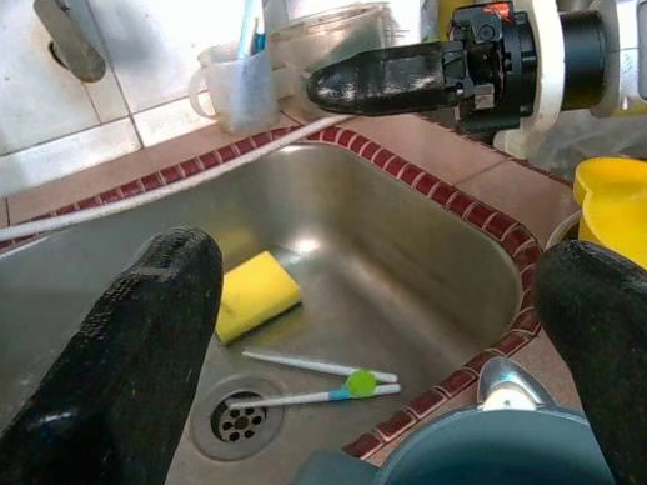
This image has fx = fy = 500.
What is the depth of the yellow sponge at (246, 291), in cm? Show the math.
Real span ≈ 6.7 cm
Opposite edges: (233, 268), (264, 321)
Span in pixels = √((264 - 233)² + (321 - 268)²) = 61 px
Distance from the camera = focal length × real span / span in pixels = 500 × 6.7 / 61 = 54.9 cm
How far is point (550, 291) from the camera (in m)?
0.096
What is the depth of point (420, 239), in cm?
43.9
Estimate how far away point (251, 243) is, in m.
0.546
